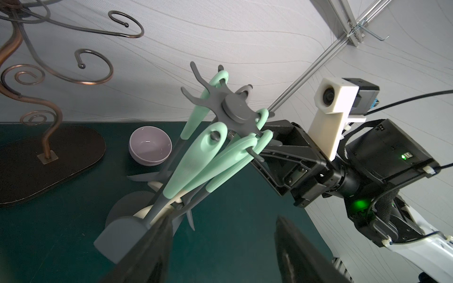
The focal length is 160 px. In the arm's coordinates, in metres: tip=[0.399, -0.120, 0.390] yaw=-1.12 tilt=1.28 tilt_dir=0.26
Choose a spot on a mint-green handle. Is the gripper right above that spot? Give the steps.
Mint-green handle: pixel (203, 149)
Spot straight below the gripper: (127, 277)
Error right in the picture ≈ -0.019 m, after correcting for the viewing angle (in raw pixels, the point is right of the landing spot)
Error up in the picture ≈ 0.046 m
Picture right, in the arm's axes = (cos(yaw), sin(yaw)) = (cos(-1.12), sin(-1.12)) = (0.436, -0.900)
Picture up, in the arm's axes = (-sin(yaw), cos(yaw)) = (0.900, 0.436)
Move = error right · picture right + error up · picture up = -0.019 · (0.436, -0.900) + 0.046 · (0.900, 0.436) = (0.033, 0.037) m
Target = tip + move = (0.399, -0.120) + (0.033, 0.037) = (0.432, -0.083) m
Distance to move = √(0.033² + 0.037²) = 0.050 m
Lined up (within 0.02 m)? 0.050 ≥ 0.02, so no
